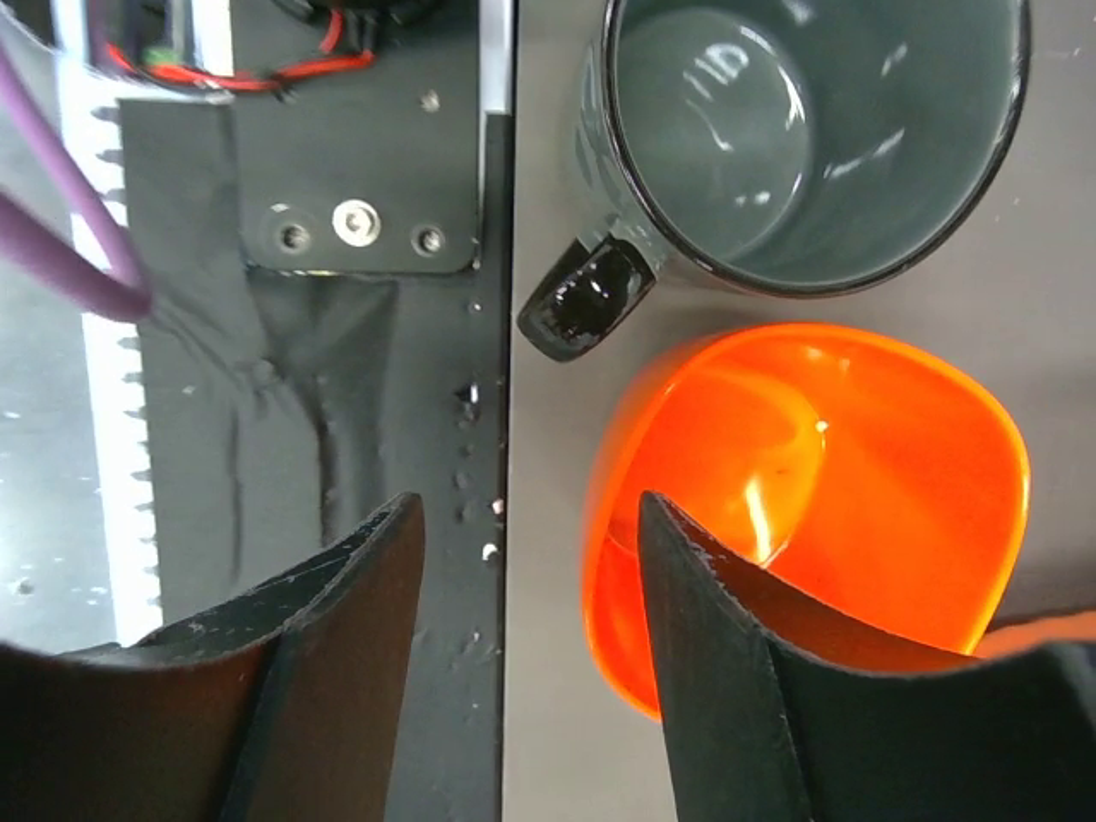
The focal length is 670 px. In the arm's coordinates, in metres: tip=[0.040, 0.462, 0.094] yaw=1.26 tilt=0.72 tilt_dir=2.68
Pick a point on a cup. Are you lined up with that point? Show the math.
Cup: pixel (797, 146)
Going straight down, the gripper lands at: (501, 435)
Gap right in the image: about 0.092 m
Gap up in the image: about 0.096 m
Image right, in the arm's axes = (cos(yaw), sin(yaw)) = (cos(1.26), sin(1.26)) = (0.306, 0.952)
Image up, in the arm's axes = (-sin(yaw), cos(yaw)) = (-0.952, 0.306)
Move = gap right * image right + gap up * image up = 0.092 * (0.306, 0.952) + 0.096 * (-0.952, 0.306) = (-0.063, 0.117) m
Goal = tip + move = (0.040, 0.462) + (-0.063, 0.117) = (-0.023, 0.579) m
Distance to move = sqrt((-0.063)^2 + 0.117^2) = 0.133 m
Lined up (within 0.02 m)? 0.133 >= 0.02, so no
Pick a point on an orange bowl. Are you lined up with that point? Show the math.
Orange bowl: pixel (850, 463)
Going straight down, the gripper lands at: (501, 435)
Gap right in the image: about 0.118 m
Gap up in the image: about -0.007 m
Image right, in the arm's axes = (cos(yaw), sin(yaw)) = (cos(1.26), sin(1.26)) = (0.306, 0.952)
Image up, in the arm's axes = (-sin(yaw), cos(yaw)) = (-0.952, 0.306)
Move = gap right * image right + gap up * image up = 0.118 * (0.306, 0.952) + (-0.007) * (-0.952, 0.306) = (0.043, 0.110) m
Goal = tip + move = (0.040, 0.462) + (0.043, 0.110) = (0.083, 0.572) m
Distance to move = sqrt(0.043^2 + 0.110^2) = 0.118 m
Lined up (within 0.02 m)? 0.118 >= 0.02, so no
